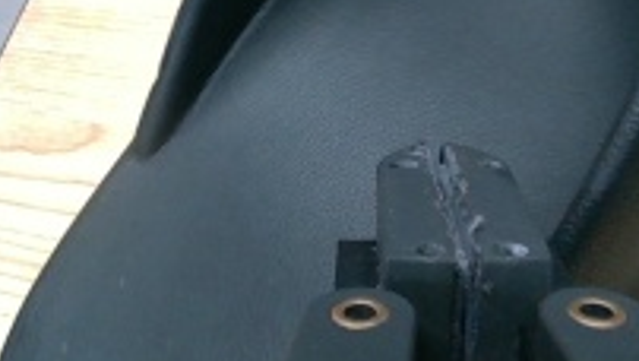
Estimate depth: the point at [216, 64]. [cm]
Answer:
16.8
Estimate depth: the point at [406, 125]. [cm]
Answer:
14.2
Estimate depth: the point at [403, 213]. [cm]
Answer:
8.7
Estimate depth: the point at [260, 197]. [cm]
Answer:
14.7
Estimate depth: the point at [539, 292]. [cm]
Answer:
7.6
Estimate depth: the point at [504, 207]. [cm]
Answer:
8.6
